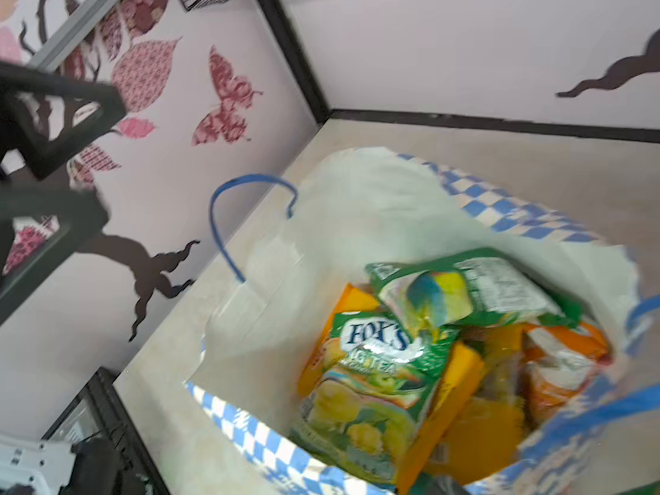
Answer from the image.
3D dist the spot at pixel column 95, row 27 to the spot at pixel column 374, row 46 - 47.2 centimeters
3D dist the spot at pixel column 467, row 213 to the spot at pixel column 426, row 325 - 10.6 centimeters
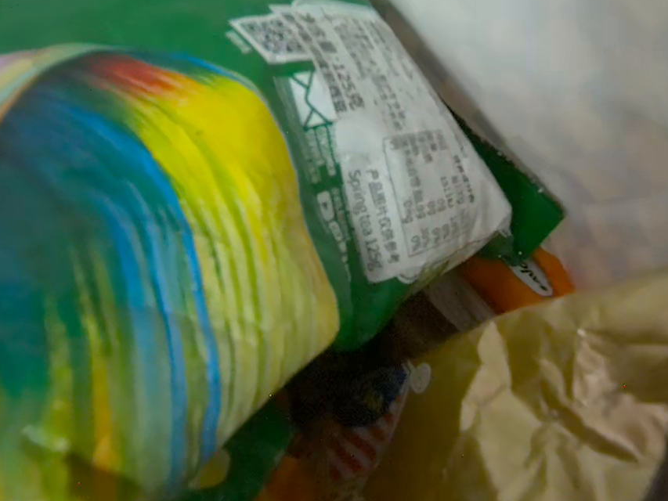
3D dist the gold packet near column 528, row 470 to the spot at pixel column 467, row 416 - 1.4 centimeters
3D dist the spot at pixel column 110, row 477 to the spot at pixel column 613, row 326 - 6.7 centimeters
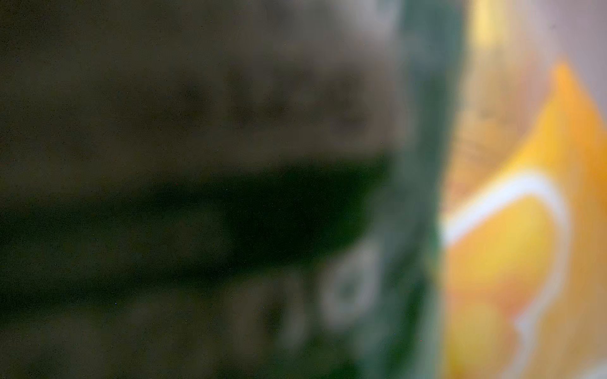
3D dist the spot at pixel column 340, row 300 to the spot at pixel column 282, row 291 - 2.7 centimeters
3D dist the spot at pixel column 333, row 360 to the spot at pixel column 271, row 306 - 3.2 centimeters
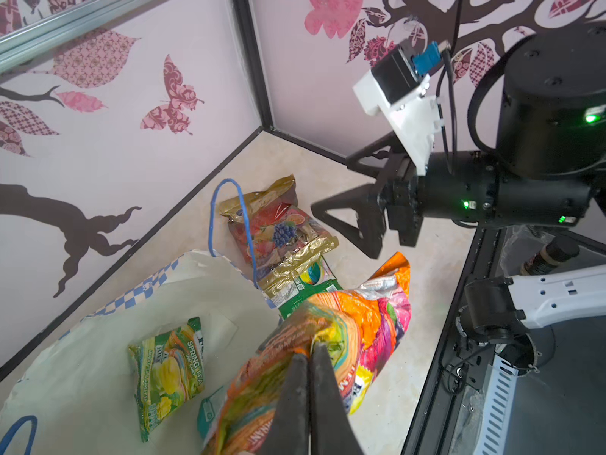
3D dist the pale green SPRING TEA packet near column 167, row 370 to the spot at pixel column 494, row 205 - 50.5 centimeters
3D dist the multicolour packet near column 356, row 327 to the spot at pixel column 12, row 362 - 81.5 centimeters
